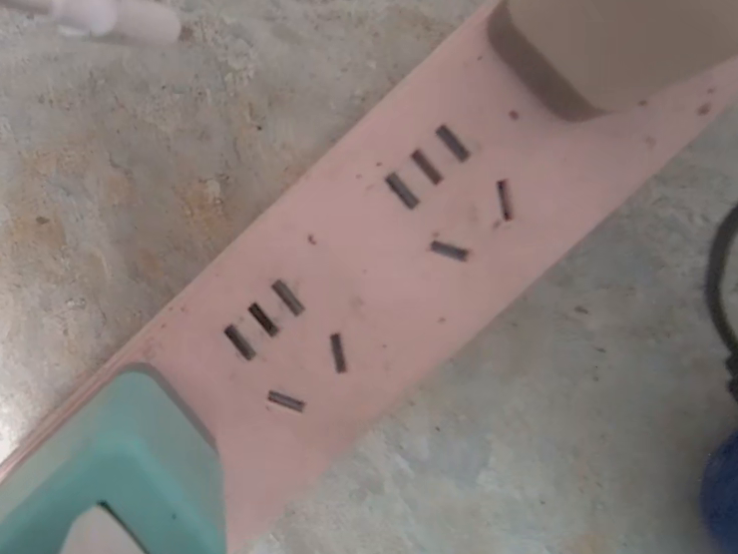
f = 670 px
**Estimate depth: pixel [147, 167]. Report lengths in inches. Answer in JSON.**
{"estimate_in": 6.1}

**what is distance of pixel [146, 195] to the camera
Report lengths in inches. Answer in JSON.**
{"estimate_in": 6.1}

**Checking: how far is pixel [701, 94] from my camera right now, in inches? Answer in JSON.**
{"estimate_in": 6.0}

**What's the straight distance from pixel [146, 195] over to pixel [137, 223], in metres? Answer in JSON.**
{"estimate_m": 0.007}

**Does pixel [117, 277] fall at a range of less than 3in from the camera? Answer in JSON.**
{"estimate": false}

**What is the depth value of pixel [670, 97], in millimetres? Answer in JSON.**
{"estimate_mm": 150}

